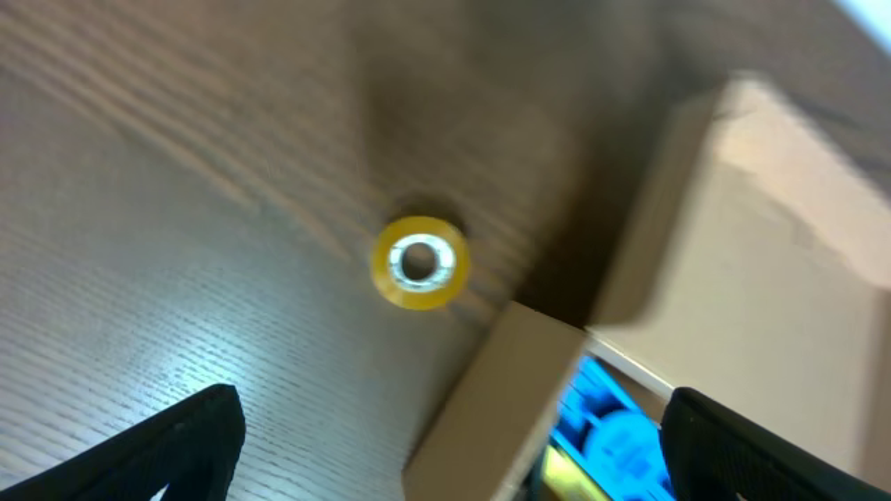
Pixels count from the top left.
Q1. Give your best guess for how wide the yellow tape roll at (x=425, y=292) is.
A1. 2 inches

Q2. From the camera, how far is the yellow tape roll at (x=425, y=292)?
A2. 11 inches

